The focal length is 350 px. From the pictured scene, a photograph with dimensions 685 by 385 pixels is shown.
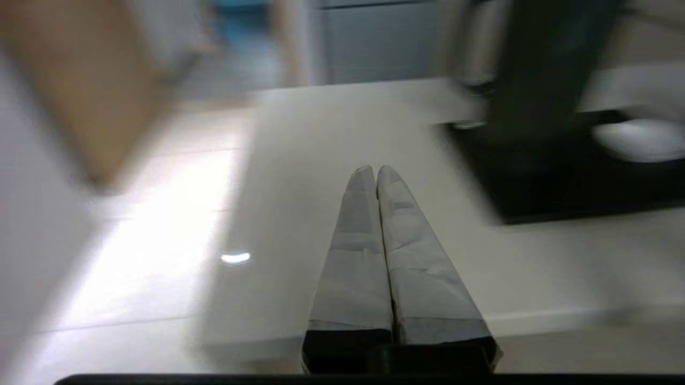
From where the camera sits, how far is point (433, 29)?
4.938ft

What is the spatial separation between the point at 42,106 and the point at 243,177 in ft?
4.858

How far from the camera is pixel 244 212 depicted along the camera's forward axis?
0.491 m

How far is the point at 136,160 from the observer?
83.34 inches

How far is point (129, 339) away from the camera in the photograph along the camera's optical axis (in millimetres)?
1249

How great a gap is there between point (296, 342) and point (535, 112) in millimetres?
401

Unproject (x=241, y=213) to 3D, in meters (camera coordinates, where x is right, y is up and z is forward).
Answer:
(-0.142, -0.023, 0.490)

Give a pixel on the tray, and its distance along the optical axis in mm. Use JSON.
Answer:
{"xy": [562, 198], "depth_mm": 458}

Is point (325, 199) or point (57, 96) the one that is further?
point (57, 96)

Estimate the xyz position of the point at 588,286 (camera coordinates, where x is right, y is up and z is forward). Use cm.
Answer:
(26.0, -9.5, 36.4)

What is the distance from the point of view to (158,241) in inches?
63.27

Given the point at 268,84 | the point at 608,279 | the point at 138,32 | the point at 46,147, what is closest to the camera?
the point at 608,279

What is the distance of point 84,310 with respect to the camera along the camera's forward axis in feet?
4.426

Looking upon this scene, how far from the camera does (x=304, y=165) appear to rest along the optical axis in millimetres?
565

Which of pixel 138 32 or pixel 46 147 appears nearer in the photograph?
pixel 46 147

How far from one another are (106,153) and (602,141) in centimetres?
213.7

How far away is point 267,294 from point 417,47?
1.471 meters

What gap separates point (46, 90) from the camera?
1498mm
